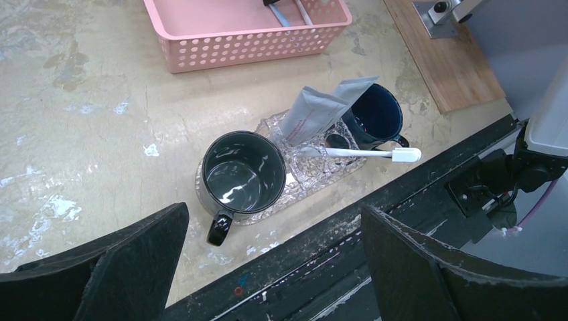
Tell me whether the jaws would still fall short of the white toothbrush at (403, 154) once pushed 200 mm along their axis.
Options: Yes | No
No
I need to center on the dark mug at (243, 167). Shift left or right?
Options: left | right
left
Give the along-axis distance from the fingertip plane to the dark mug at (243, 167).
Options: 80 mm | 170 mm
170 mm
